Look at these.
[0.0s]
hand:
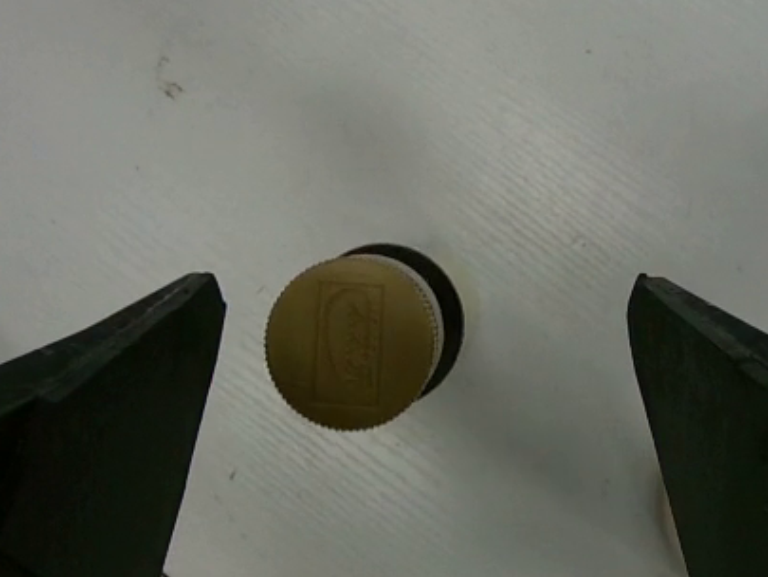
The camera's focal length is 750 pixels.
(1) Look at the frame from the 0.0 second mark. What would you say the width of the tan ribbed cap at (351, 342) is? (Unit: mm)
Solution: Roughly 27 mm.
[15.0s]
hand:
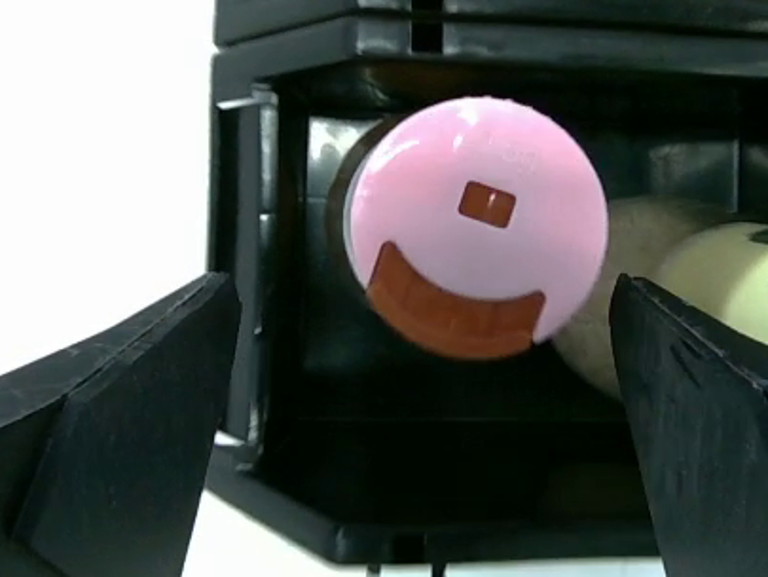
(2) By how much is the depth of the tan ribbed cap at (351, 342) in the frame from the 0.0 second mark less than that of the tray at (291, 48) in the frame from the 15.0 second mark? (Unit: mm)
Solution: 62 mm.
